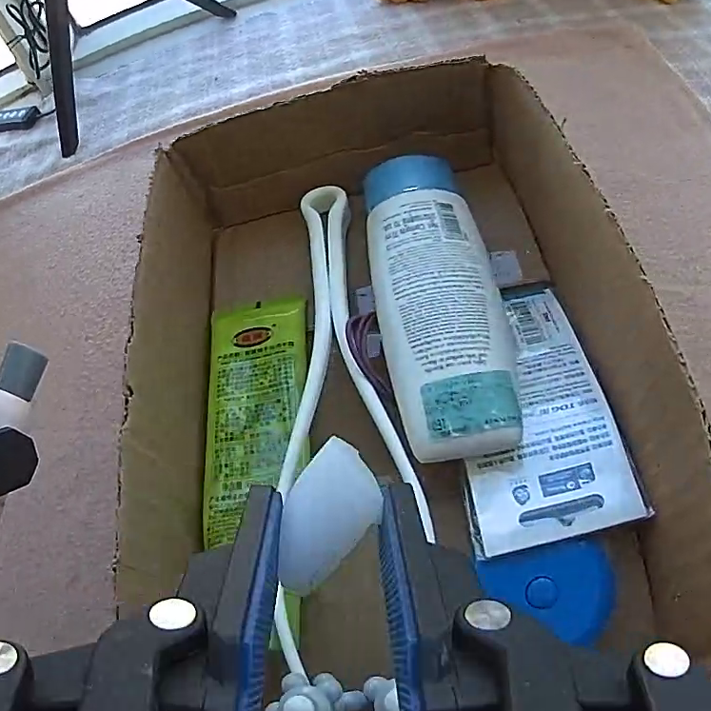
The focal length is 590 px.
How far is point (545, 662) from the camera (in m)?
0.067
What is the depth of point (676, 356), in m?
0.149
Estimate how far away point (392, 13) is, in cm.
40.3
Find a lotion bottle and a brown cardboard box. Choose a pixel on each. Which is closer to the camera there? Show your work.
Lotion bottle: pixel (449, 345), depth ≈ 19.5 cm
Brown cardboard box: pixel (222, 238), depth ≈ 30.2 cm
Comparison: 19.5 < 30.2
Answer: lotion bottle
